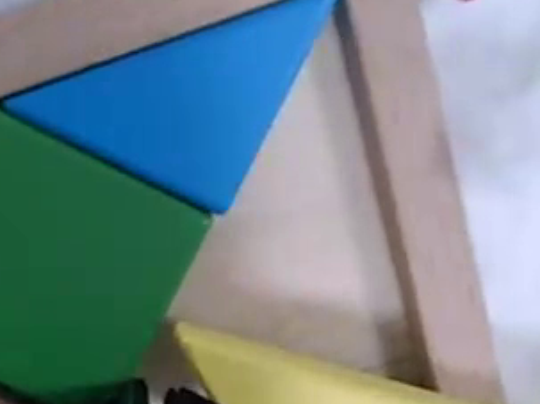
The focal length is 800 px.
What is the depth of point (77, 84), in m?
0.109
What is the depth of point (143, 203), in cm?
11.2
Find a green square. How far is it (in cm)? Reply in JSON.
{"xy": [54, 258], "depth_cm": 11.4}
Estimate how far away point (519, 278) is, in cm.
12.6
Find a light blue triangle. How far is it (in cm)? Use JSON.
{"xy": [180, 113], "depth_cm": 11.0}
